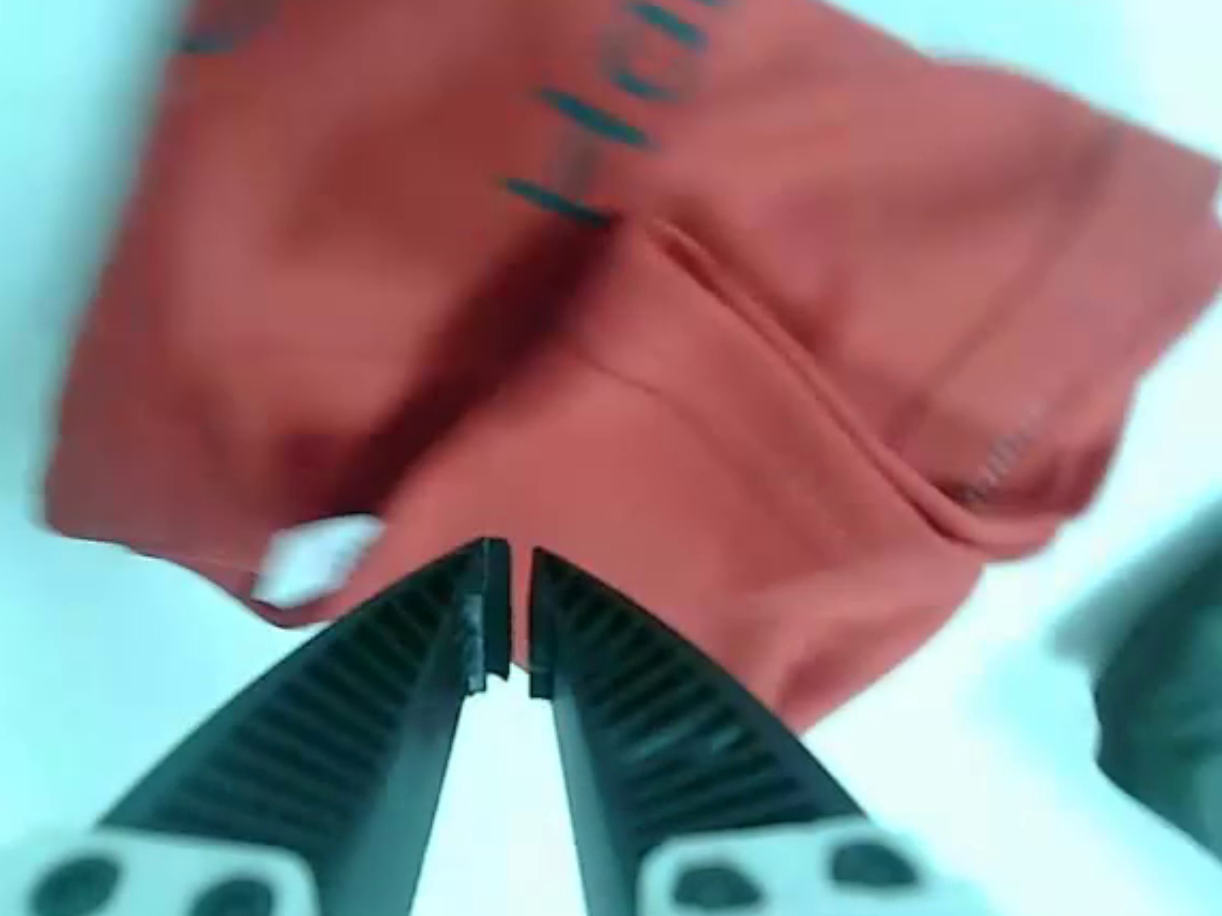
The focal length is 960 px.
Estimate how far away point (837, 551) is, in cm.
18.7
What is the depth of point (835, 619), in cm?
19.7
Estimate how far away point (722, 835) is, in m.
0.082
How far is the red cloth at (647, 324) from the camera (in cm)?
17.6
